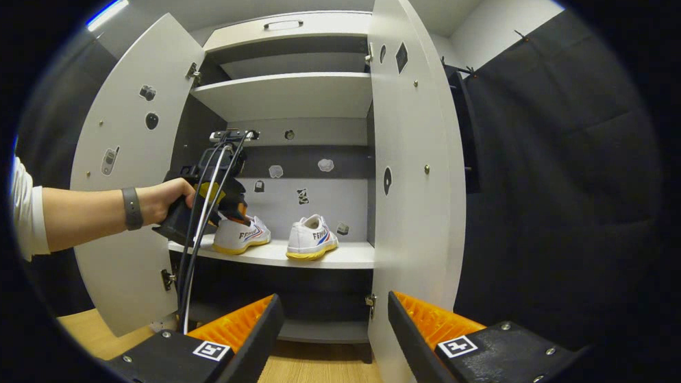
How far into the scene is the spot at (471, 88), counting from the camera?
89.3cm

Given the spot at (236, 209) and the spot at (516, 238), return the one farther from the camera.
The spot at (516, 238)

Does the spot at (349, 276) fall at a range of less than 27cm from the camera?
No

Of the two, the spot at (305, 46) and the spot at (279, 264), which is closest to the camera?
The spot at (279, 264)

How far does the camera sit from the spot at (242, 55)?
49.1cm

